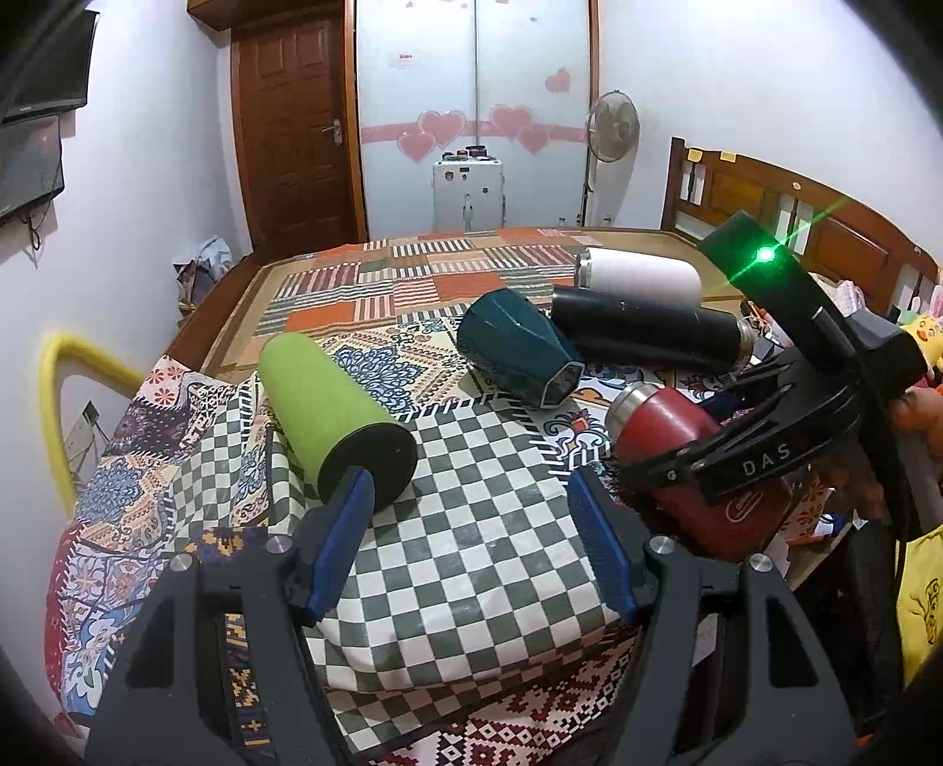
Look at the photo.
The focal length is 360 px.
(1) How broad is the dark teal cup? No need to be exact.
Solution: 6 cm.
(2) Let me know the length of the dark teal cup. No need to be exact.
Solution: 10 cm.
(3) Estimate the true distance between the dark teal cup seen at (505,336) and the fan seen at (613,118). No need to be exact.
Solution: 194 cm.
